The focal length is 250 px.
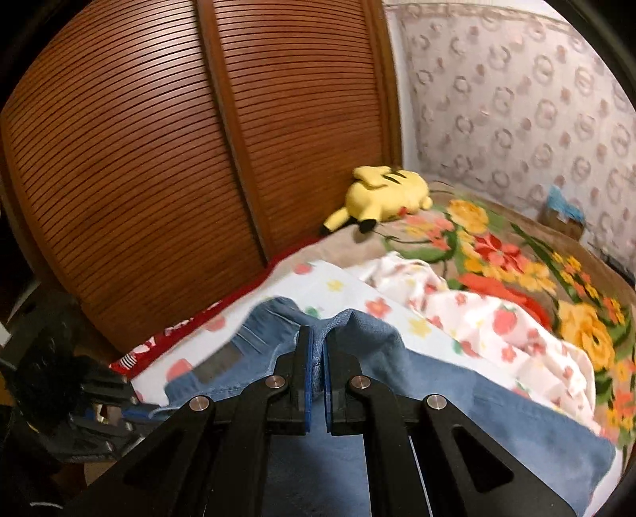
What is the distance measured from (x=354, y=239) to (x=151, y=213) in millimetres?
674

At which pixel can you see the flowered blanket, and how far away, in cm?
(516, 258), 74.6 cm

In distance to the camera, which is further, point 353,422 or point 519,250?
point 519,250

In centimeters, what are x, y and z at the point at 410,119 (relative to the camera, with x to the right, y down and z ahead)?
(77.3, -126.0, 165.4)

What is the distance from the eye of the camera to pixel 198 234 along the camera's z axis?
2.223 feet

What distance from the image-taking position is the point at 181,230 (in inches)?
25.01

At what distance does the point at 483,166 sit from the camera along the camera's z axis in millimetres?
1392

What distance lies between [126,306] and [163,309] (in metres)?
0.13

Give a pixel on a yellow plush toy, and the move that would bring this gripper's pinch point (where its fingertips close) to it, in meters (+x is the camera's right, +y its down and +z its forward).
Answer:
(385, 195), offset (0.261, -0.336, 0.751)

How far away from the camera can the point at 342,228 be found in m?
0.97

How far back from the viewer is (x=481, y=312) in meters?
0.54

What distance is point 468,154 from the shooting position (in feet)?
4.73

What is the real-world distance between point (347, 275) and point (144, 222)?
542mm

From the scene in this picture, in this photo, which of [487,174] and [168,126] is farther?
[487,174]

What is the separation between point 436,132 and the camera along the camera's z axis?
155.2cm

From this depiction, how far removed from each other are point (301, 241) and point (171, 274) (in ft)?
1.53

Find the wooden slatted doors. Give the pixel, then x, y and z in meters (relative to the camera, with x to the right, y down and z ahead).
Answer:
(159, 159), at (-0.400, -0.300, 0.509)

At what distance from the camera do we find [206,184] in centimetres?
63.0

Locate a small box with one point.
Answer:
(560,218)

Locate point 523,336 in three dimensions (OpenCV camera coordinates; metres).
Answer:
(0.509, 0.147, 0.447)

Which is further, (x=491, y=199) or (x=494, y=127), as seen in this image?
(x=491, y=199)
